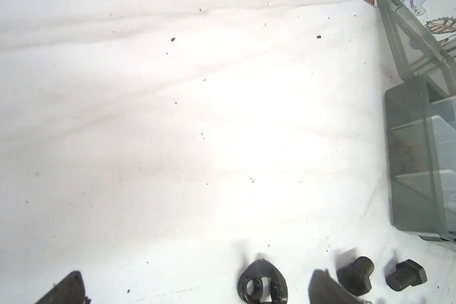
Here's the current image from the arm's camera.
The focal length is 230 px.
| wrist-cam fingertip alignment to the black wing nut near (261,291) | right 4.8 centimeters / down 7.6 centimeters |
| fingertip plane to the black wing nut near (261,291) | 4.8 centimeters |
